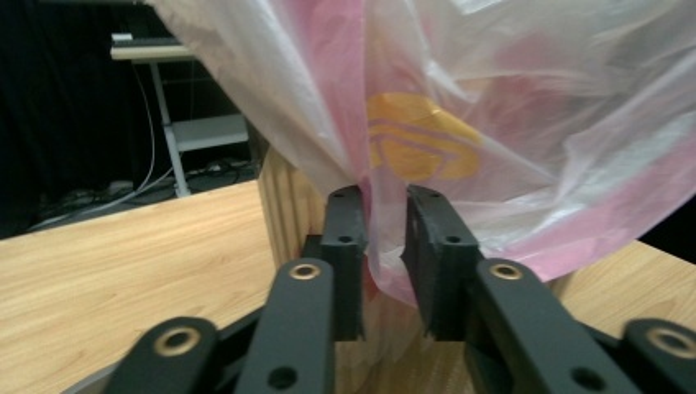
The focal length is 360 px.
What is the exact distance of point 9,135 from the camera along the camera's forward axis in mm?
1477

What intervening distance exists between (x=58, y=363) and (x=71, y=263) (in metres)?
0.14

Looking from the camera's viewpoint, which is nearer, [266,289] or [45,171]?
[266,289]

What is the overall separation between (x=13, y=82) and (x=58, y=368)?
71.73 inches

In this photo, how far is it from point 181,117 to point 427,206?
6.398 ft

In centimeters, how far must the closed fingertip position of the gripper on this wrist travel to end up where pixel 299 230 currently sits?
6.5

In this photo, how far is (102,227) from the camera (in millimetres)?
443

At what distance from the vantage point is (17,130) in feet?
5.04

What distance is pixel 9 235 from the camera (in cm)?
130.1

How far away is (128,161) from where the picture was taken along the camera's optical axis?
71.79 inches

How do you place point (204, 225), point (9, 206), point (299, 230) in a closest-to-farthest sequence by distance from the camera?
point (299, 230) < point (204, 225) < point (9, 206)

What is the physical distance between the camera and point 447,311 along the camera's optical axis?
0.260ft

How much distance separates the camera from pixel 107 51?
1612 mm

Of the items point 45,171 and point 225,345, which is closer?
point 225,345

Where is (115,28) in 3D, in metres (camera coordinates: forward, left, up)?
(1.538, 1.015, 0.738)

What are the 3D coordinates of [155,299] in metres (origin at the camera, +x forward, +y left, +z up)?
(0.337, 0.184, -0.096)

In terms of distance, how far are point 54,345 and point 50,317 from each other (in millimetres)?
38

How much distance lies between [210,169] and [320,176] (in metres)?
2.07

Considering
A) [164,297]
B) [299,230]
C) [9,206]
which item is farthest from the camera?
[9,206]

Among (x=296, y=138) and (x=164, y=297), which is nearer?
(x=296, y=138)

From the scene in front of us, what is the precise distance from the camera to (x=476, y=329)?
2.80 inches

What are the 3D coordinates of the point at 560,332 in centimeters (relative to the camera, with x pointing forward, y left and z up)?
(5.4, -3.2, -2.1)

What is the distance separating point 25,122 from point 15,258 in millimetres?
1617

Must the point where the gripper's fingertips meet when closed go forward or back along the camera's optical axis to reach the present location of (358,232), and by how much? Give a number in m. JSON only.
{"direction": "back", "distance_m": 0.032}

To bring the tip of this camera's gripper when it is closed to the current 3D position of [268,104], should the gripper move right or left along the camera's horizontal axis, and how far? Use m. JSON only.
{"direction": "left", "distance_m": 0.034}

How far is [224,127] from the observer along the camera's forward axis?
70.57 inches

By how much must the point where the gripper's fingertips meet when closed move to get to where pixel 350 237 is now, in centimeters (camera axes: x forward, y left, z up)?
(-3.4, 0.9, -0.1)
